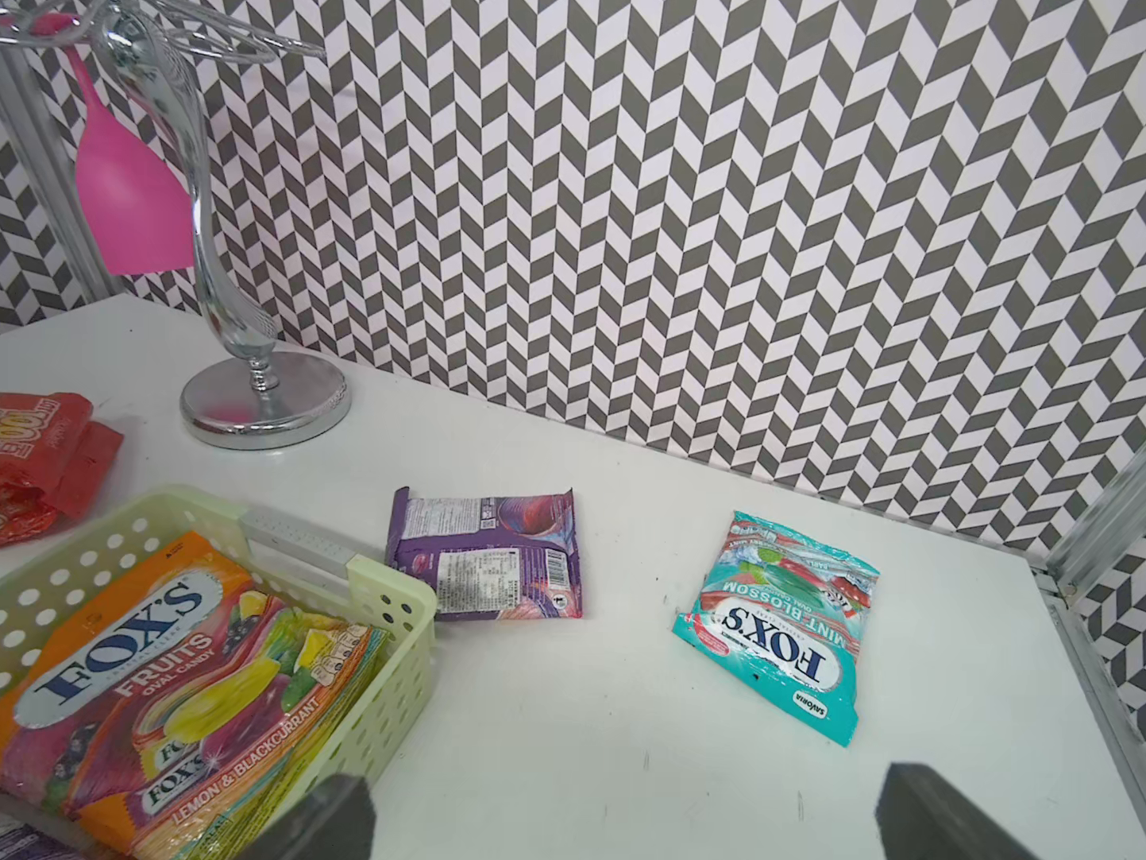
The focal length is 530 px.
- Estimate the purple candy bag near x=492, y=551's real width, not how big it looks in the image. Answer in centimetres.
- 15.3 centimetres.
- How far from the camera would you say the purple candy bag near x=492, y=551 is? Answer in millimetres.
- 432 millimetres.
